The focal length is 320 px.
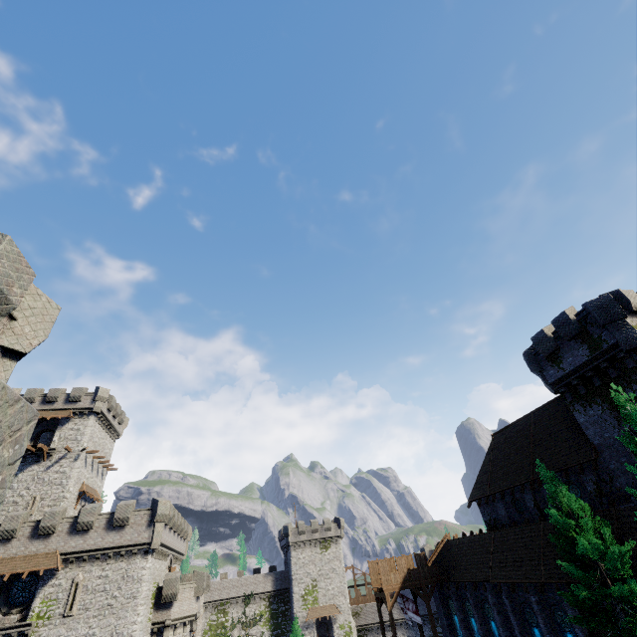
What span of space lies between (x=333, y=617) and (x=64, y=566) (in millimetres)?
45540

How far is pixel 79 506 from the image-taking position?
37875 millimetres

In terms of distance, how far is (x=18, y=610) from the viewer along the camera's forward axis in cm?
2622

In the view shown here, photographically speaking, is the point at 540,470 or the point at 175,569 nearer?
the point at 540,470

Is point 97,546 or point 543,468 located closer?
point 543,468

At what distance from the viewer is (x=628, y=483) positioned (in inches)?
778

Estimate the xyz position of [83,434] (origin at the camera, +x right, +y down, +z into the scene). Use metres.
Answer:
(-29.22, 14.39, 39.53)

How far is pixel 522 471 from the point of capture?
89.7ft

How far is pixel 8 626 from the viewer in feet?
81.7

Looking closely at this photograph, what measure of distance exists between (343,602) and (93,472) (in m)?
46.4

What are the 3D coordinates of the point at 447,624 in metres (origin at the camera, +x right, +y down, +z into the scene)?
(12.67, 30.07, 31.30)

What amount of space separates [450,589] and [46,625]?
35.1 m

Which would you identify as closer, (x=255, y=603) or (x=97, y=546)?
(x=97, y=546)

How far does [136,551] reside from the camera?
29.5 meters

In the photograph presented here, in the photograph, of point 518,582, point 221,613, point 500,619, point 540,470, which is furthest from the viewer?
point 221,613

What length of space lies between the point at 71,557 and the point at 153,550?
6.68m

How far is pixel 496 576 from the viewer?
25.5 m

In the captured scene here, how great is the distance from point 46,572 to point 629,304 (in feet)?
164

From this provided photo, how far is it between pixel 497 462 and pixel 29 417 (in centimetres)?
3765

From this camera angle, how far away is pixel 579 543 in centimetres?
1550

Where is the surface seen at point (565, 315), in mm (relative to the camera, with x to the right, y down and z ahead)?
(17643, -248, 22719)

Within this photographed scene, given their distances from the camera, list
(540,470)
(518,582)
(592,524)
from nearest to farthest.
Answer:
1. (592,524)
2. (540,470)
3. (518,582)

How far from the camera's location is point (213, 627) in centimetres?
5212
